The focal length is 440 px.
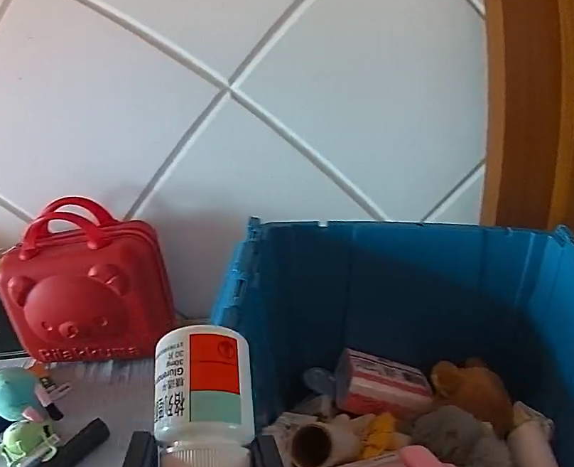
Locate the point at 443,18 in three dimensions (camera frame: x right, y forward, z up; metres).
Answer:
(0.286, 0.670, 0.388)

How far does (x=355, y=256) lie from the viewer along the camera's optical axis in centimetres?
52.6

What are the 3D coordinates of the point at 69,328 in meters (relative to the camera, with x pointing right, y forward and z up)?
(-0.366, 0.660, -0.151)

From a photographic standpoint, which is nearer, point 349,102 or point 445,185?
point 349,102

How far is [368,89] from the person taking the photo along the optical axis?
72.1cm

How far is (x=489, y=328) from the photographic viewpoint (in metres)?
0.54

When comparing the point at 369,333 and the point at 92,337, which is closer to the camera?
the point at 369,333

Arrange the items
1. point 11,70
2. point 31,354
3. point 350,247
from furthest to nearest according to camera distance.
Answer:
point 31,354 > point 11,70 > point 350,247

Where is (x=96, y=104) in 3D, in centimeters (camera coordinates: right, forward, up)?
(-31.5, 69.5, 24.0)

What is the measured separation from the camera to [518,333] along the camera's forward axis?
535 mm

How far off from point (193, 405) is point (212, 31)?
688 millimetres

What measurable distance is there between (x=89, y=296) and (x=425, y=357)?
52.4cm

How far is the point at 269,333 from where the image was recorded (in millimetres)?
456

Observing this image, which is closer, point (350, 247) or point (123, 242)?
point (350, 247)

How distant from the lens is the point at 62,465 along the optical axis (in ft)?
1.63

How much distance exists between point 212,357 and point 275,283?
400mm

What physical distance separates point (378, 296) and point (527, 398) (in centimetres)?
25.0

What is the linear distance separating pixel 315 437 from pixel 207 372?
29.7 centimetres

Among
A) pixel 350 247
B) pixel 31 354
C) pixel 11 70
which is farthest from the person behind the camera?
pixel 31 354

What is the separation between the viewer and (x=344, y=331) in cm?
56.3

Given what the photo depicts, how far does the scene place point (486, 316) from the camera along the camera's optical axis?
540mm

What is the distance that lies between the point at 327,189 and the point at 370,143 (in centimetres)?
11.6

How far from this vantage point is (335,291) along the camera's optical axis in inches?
21.41
